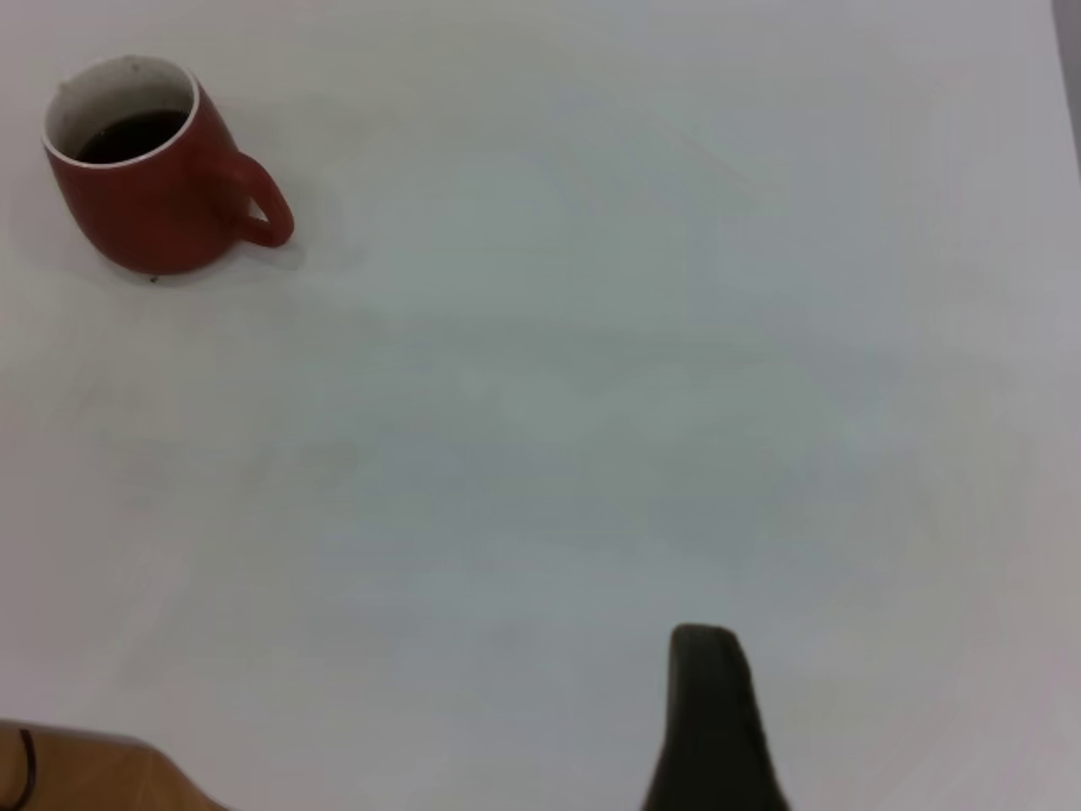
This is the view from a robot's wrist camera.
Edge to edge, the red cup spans 10 centimeters.
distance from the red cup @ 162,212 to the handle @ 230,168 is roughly 4 centimeters
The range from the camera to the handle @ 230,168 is 53 centimeters.
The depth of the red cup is 54 centimeters.
